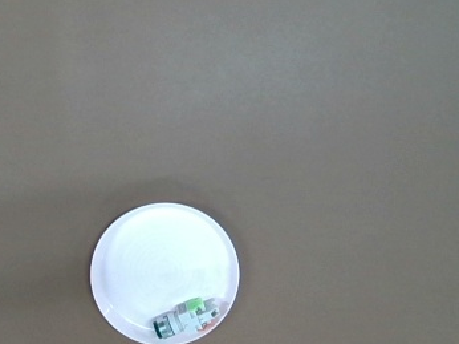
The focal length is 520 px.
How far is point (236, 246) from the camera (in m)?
0.648
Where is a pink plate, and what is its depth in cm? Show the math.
Location: (133, 254)
Endpoints: (112, 326), (216, 222)
Apparent size = √((216 − 112)² + (326 − 222)²) = 147 px
Actual size ≈ 18.5 cm
Distance from the camera = focal length × actual size ÷ apparent size = 520 × 18.5 ÷ 147 = 65.4 cm
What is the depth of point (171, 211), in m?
0.631
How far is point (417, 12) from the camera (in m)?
0.602
